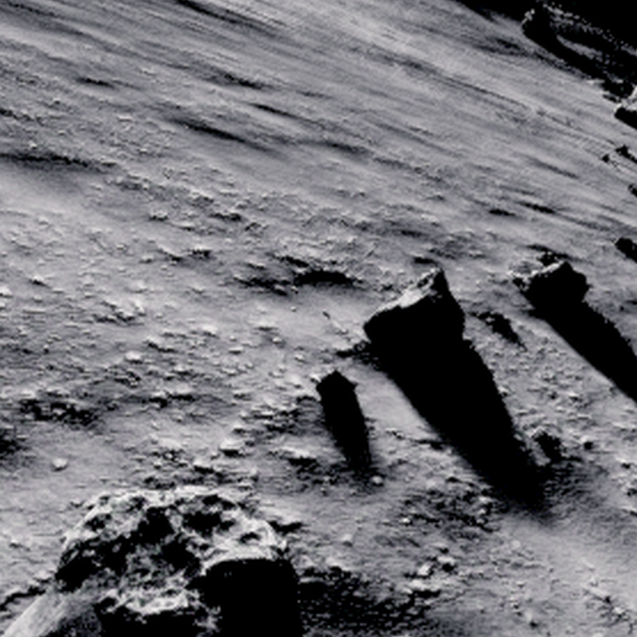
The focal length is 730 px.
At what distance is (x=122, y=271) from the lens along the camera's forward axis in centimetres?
460

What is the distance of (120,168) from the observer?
19.8 feet

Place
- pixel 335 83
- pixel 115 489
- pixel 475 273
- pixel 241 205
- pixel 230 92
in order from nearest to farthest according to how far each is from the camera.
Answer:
pixel 115 489 < pixel 241 205 < pixel 475 273 < pixel 230 92 < pixel 335 83

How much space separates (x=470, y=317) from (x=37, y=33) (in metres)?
6.52

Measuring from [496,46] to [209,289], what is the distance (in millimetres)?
47024

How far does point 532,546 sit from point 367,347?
1624mm

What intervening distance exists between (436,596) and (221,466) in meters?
1.02

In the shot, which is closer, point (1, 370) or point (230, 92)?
point (1, 370)

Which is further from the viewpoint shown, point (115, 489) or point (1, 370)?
point (1, 370)

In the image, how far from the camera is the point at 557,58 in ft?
180

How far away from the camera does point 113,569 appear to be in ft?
8.01

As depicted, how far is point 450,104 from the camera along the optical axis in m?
15.6

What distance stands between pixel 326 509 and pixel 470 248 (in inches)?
172

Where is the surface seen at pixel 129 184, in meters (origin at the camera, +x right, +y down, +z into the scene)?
(-1.39, -1.04, 5.81)

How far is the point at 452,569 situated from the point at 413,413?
1.08 metres

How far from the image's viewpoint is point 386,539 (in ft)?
10.8

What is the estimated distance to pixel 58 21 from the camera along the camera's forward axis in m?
9.88

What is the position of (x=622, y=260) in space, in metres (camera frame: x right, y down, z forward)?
(3.77, -0.69, 8.73)

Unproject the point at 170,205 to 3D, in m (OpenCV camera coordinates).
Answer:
(-1.07, -0.88, 5.72)

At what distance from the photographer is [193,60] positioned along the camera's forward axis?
416 inches

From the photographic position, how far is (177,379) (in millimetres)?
3836

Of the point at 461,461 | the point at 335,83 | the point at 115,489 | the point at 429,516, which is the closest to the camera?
the point at 115,489
